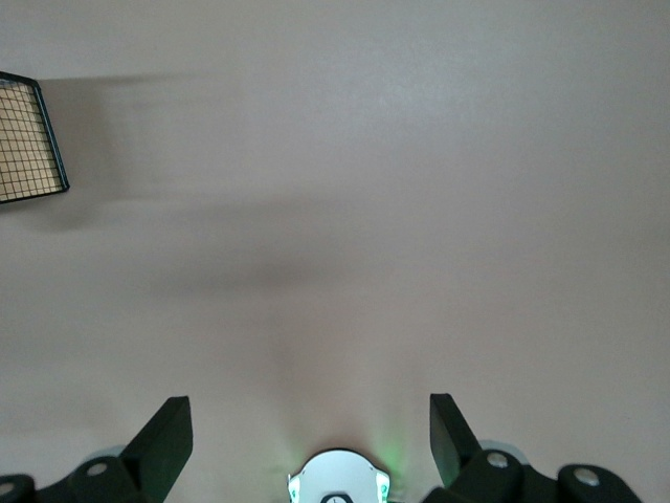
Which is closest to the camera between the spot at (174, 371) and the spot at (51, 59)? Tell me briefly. I'd say the spot at (51, 59).
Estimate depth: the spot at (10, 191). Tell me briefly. 0.545m.
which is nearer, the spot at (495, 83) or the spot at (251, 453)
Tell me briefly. Going with the spot at (495, 83).
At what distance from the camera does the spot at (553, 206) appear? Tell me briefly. I'd say 0.615m.
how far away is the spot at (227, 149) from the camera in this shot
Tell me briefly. 0.593m.
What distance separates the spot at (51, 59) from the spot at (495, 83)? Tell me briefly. I'd say 0.621m.
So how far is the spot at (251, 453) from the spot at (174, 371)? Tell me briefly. roughly 0.212m
